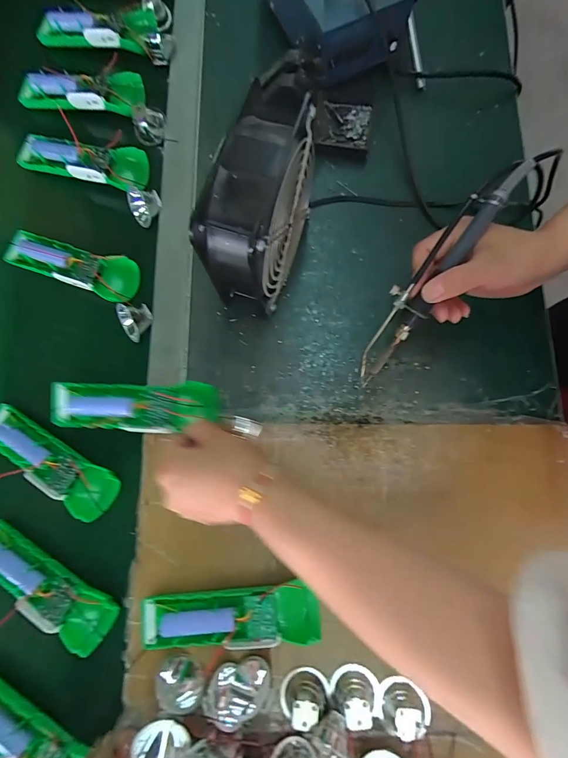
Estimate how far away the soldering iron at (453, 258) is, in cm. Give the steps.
Edges: (524, 160), (362, 384)
Actual span parallel to the image plane ~ 23.6 cm
Span in pixels = sqrt((524 - 362)**2 + (384 - 160)**2) = 276 px
Focal length ~ 350 px
Depth = focal length * actual span / span in pixels = 350 * 23.6 / 276 = 29.9 cm
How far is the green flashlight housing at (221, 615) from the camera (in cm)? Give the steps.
Edges: (140, 627), (321, 612)
Actual span parallel to the image plane ~ 16.2 cm
Span in pixels = sqrt((321 - 140)**2 + (627 - 612)**2) = 182 px
Depth = focal length * actual span / span in pixels = 350 * 16.2 / 182 = 31.2 cm
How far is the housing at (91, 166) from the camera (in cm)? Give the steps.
Edges: (16, 156), (150, 172)
Actual span parallel to the image plane ~ 15.1 cm
Span in pixels = sqrt((150 - 16)**2 + (172 - 156)**2) = 135 px
Depth = focal length * actual span / span in pixels = 350 * 15.1 / 135 = 39.1 cm
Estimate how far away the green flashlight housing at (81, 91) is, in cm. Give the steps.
Edges: (21, 86), (146, 96)
Actual span parallel to the image plane ~ 14.6 cm
Span in pixels = sqrt((146 - 21)**2 + (96 - 86)**2) = 125 px
Depth = focal length * actual span / span in pixels = 350 * 14.6 / 125 = 40.9 cm
